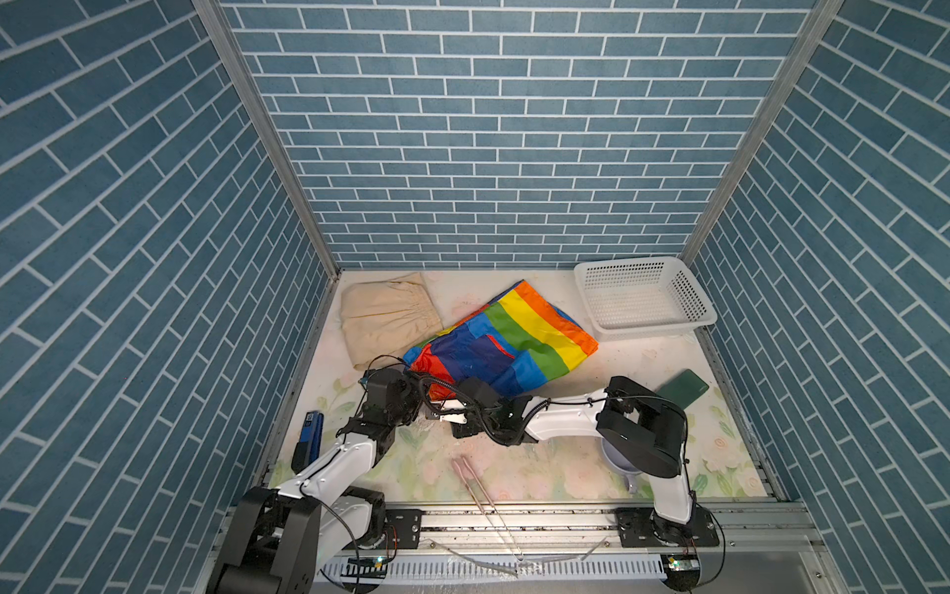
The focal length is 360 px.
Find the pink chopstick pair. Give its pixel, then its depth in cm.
(472, 473), 79.8 cm
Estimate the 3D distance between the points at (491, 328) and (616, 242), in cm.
51.1
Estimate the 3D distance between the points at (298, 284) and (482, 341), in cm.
56.5
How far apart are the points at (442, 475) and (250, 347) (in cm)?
53.4
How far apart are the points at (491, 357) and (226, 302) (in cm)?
62.2
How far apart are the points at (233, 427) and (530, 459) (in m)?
0.659
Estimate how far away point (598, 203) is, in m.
1.069
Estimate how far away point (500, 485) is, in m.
0.813
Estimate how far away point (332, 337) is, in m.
1.071
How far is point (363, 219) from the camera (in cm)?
112.6
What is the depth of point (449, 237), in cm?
117.5
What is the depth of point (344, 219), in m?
1.129
